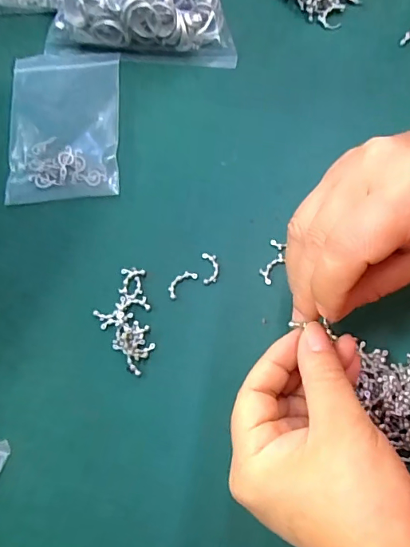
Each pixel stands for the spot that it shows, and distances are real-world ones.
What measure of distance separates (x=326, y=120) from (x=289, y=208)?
0.08 metres

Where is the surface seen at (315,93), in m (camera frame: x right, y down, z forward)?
(0.083, -0.133, 0.339)

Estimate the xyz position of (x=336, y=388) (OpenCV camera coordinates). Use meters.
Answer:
(0.057, 0.050, 0.190)

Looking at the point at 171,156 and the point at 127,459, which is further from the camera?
the point at 171,156

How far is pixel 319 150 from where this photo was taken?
1.070ft

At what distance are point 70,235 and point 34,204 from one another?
0.04 meters

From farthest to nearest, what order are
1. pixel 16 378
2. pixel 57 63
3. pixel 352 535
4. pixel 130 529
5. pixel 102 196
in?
pixel 57 63 > pixel 102 196 > pixel 16 378 > pixel 130 529 > pixel 352 535

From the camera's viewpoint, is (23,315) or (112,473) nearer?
(112,473)

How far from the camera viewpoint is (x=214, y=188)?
0.32 m

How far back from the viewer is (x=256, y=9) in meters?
0.37

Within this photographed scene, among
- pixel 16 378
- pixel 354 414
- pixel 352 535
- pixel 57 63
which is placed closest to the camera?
pixel 352 535

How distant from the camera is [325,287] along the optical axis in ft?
0.61

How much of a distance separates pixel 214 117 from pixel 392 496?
0.28 metres

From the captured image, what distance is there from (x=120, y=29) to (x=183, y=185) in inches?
4.91

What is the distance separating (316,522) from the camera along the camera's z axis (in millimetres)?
166

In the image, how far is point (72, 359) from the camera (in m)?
0.29

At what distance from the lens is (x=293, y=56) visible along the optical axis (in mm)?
348

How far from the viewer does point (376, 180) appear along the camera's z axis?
0.601ft

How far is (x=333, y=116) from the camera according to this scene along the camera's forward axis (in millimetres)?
334

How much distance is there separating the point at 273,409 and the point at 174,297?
0.12 m

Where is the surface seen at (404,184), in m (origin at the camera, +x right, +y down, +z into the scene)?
(0.079, -0.035, 0.173)

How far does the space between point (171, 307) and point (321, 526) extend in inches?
6.61

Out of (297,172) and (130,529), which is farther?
(297,172)
